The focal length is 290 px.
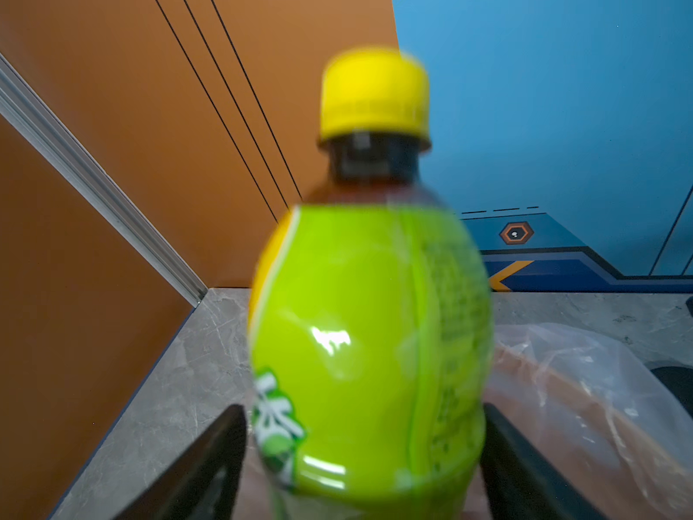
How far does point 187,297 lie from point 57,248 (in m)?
0.283

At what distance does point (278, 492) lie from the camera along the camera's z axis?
0.253 feet

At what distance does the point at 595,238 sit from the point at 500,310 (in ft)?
0.552

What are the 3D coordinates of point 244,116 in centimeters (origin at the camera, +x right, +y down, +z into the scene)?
(-14.8, -19.7, 43.0)

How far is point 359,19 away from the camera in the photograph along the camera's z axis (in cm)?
31.2

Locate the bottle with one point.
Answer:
[359,315]

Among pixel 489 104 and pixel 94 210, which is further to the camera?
pixel 94 210

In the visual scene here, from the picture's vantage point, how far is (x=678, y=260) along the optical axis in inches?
15.67

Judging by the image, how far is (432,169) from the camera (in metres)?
0.407

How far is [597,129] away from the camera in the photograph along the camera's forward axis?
1.046 ft

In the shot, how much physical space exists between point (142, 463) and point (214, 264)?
1.219ft

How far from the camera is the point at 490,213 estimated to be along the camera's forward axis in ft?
1.410

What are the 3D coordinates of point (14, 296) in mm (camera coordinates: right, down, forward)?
(-544, 56, 508)

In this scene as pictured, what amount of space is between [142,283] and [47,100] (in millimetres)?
356

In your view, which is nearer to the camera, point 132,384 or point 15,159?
point 15,159

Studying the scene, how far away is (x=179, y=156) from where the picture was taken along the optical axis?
1.689ft

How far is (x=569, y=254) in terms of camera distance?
1.438 ft

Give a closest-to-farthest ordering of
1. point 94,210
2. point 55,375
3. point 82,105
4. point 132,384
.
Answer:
point 82,105 < point 55,375 < point 94,210 < point 132,384
